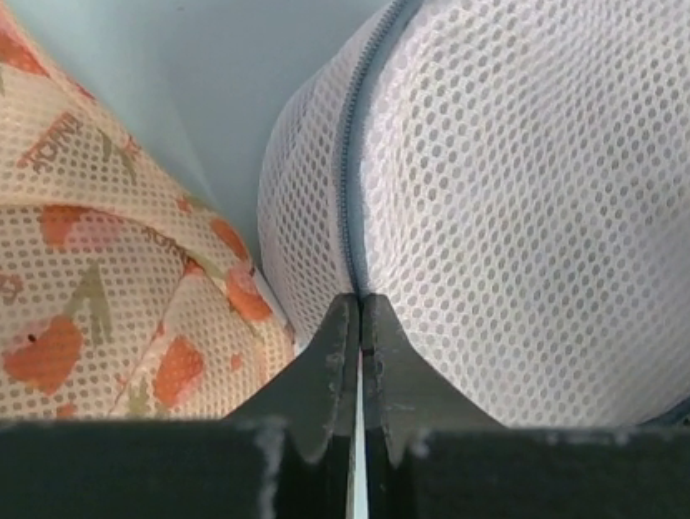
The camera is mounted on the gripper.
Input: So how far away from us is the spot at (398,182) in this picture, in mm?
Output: Depth: 146 millimeters.
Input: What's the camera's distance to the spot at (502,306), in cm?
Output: 17 centimeters.
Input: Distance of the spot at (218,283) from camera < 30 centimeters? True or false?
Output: True
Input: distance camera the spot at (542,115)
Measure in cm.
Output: Looks like 16 centimeters.
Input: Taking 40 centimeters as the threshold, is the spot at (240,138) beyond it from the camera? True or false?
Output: False
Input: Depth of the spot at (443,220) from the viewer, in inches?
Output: Its depth is about 6 inches.
